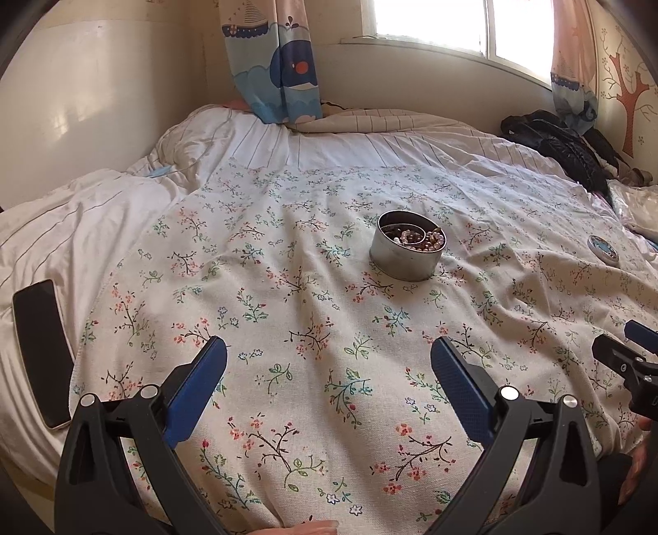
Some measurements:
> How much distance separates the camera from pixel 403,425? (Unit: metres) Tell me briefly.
Close to 0.152 m.
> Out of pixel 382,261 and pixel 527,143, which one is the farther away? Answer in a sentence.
The more distant is pixel 527,143.
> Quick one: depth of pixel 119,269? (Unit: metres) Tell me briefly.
Approximately 0.231 m.
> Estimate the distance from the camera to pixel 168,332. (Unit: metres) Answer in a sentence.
I'd estimate 0.196 m.
